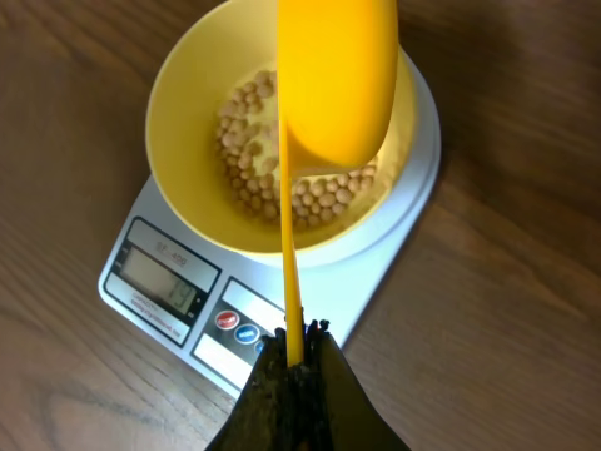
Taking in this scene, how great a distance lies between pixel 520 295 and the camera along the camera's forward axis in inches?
8.80

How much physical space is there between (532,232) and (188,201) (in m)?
0.184

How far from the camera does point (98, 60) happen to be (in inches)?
11.53

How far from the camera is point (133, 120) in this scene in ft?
0.924

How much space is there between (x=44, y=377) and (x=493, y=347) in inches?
11.43

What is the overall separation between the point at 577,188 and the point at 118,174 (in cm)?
28.4

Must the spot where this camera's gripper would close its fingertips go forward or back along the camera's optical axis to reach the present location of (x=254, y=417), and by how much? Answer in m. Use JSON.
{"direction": "back", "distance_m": 0.030}

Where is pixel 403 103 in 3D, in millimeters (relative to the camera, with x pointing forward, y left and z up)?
(167, -42, 50)

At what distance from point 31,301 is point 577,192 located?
355 millimetres

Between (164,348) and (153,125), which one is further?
(164,348)

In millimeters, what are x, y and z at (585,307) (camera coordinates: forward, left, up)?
(217, -150, -43)

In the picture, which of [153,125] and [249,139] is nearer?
[153,125]

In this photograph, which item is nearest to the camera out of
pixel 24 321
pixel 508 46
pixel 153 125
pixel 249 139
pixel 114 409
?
pixel 153 125

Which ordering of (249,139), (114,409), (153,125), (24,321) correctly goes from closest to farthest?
1. (153,125)
2. (249,139)
3. (114,409)
4. (24,321)

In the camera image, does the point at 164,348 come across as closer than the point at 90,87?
Yes

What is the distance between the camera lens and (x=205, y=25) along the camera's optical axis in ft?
0.602

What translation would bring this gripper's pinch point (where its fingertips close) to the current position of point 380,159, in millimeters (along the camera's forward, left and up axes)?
(109, -43, 67)

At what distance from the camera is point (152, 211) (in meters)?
0.248

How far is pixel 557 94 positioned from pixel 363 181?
4.99 inches

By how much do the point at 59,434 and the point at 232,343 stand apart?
0.486 ft

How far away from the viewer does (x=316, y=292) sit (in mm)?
222

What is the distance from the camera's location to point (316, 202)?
8.05 inches

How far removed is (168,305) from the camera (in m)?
0.244

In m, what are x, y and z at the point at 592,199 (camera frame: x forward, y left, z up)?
(0.221, -0.157, 0.014)

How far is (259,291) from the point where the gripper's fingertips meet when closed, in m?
0.136

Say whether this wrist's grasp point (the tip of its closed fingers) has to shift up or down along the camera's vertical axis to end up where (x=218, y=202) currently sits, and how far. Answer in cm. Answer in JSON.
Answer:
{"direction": "up", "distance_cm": 4.6}

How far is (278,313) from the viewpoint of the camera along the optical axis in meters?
0.226
